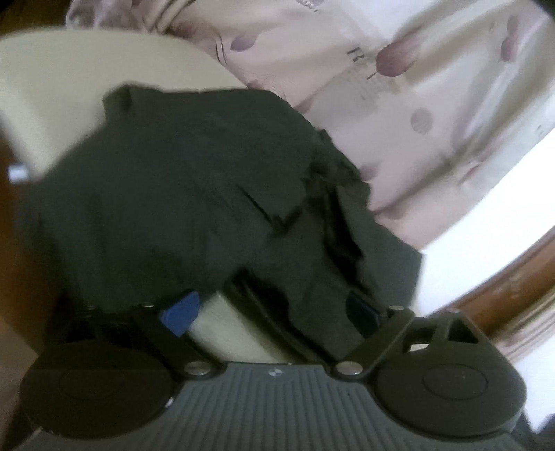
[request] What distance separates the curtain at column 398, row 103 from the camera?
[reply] 55.8 cm.
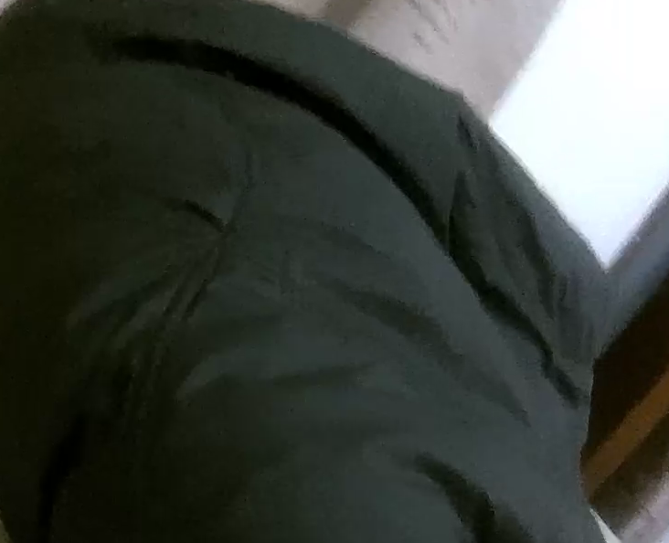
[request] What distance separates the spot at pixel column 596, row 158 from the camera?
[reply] 75.0 cm.
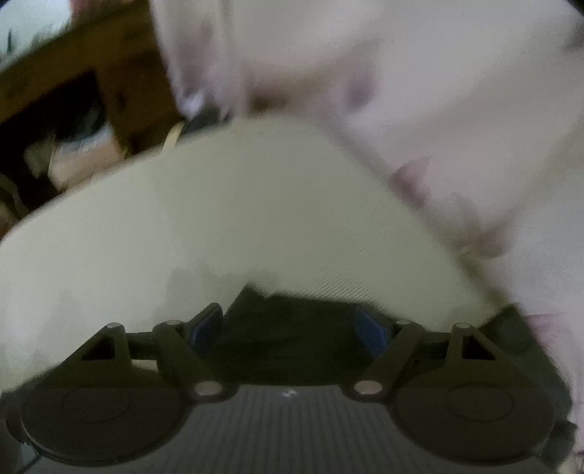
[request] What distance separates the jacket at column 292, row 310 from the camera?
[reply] 21.7 cm.
